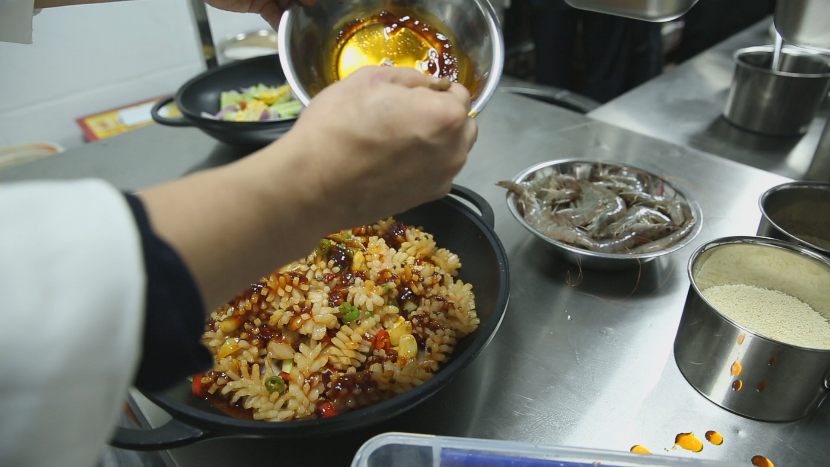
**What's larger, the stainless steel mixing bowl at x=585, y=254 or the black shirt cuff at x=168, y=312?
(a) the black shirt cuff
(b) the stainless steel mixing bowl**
b

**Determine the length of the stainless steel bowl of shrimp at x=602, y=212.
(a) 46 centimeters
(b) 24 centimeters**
b

